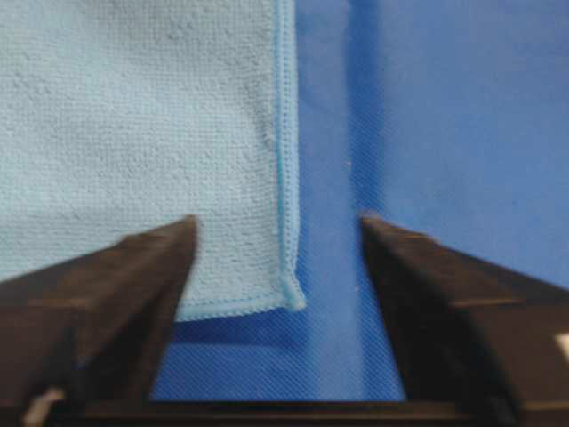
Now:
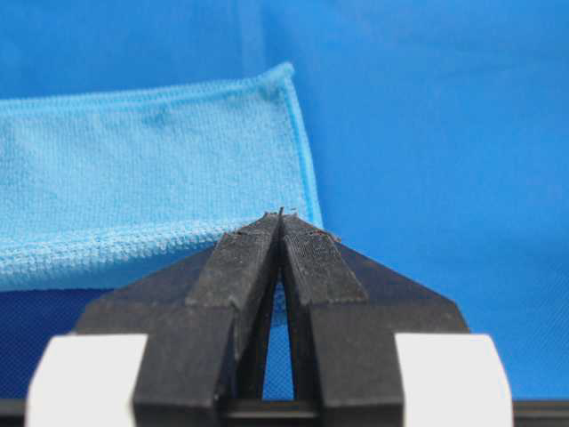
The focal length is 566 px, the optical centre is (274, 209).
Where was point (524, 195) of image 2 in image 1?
out of view
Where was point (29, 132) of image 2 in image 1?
out of view
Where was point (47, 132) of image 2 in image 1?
out of view
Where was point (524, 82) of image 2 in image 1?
out of view
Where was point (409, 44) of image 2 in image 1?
out of view
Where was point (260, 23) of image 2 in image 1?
out of view
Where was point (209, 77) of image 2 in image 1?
out of view
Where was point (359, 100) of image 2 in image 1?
out of view
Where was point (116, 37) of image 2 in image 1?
out of view
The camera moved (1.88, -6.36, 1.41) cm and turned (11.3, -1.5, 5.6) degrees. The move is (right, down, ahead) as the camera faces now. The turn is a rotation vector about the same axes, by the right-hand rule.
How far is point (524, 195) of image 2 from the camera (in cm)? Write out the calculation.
Same point in image 1: out of view, so can't triangulate
Estimated depth ≈ 23.7 cm
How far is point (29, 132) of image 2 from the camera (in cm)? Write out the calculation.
Same point in image 1: out of view, so can't triangulate
Estimated depth ≈ 22.8 cm
